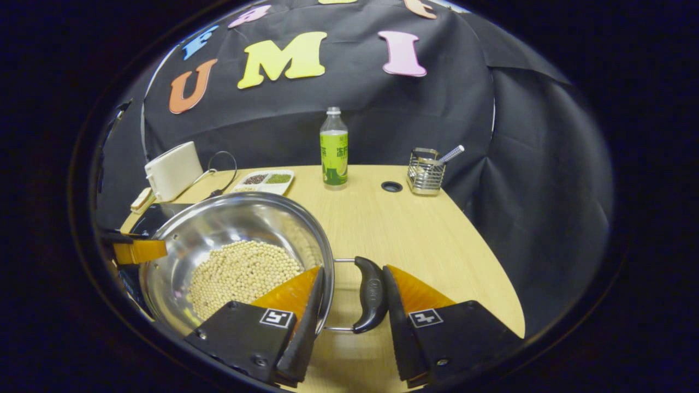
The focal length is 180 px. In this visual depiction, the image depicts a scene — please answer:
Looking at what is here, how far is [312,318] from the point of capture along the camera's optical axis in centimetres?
7.4

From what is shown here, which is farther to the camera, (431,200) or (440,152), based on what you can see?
(440,152)

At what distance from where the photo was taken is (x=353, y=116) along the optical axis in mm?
562

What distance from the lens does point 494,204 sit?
602mm

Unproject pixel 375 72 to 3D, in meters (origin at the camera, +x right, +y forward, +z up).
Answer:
(0.092, 0.466, 0.527)

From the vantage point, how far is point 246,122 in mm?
530

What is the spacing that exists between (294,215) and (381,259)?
0.144 m

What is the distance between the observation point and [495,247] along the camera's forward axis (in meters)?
0.574

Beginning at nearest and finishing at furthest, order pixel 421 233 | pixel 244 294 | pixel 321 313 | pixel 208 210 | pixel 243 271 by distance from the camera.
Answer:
pixel 321 313 → pixel 244 294 → pixel 243 271 → pixel 208 210 → pixel 421 233

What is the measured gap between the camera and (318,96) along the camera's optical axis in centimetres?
51.3

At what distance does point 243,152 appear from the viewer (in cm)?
59.2

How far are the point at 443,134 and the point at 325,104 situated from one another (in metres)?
0.486

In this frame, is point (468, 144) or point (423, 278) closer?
point (423, 278)

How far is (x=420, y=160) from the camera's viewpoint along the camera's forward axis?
36.0 centimetres

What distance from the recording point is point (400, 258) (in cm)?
24.2

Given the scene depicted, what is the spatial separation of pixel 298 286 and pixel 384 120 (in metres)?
0.641

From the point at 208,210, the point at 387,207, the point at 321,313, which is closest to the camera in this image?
the point at 321,313

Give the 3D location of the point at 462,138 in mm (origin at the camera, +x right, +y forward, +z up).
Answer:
(489, 612, 309)

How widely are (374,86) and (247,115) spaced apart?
0.494 meters

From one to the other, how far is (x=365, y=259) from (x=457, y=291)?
0.163 metres

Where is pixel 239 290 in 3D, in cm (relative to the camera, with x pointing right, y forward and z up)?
(-13.3, 15.4, -12.1)

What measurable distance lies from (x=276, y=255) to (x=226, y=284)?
0.087 meters

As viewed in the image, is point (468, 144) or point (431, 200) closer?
point (431, 200)
